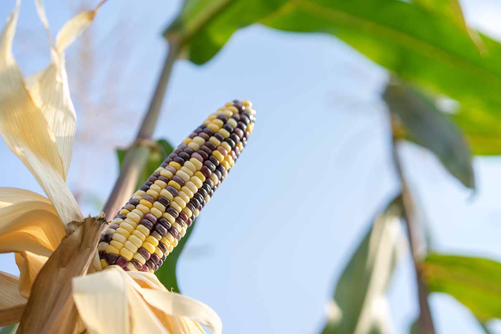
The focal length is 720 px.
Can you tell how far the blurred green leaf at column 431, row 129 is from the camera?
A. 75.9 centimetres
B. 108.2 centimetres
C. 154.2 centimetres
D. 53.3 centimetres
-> A
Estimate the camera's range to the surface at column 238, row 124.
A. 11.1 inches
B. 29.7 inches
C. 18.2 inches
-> C
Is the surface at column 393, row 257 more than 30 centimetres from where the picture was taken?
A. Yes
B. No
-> A
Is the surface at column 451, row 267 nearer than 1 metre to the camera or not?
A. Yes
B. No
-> A
